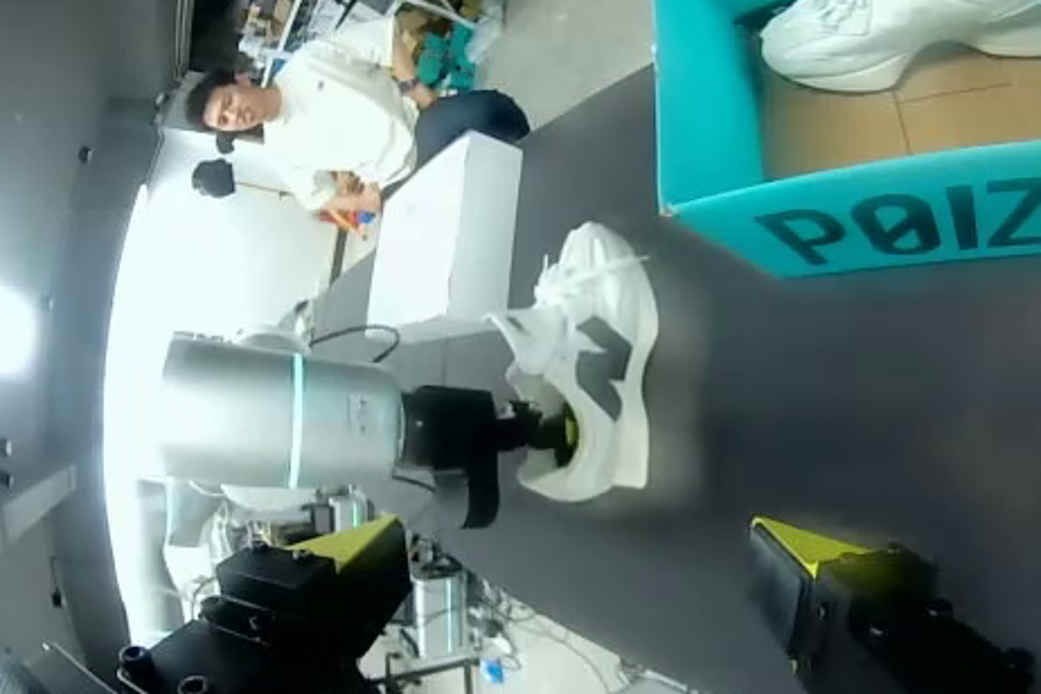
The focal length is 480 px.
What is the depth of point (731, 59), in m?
0.37
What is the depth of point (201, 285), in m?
3.32
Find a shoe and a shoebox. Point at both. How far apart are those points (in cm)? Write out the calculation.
Shoe: at (586, 336), depth ≈ 44.7 cm
Shoebox: at (877, 197), depth ≈ 20.8 cm
Difference across the image ≈ 16.7 cm
Depth difference = 44.7 - 20.8 = 23.9 cm
Straight-line distance = √(difference across the image² + depth difference²) = √(16.7² + 23.9²) = 29.2 cm
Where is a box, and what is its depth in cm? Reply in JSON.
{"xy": [447, 230], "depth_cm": 64.9}
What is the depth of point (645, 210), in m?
0.50
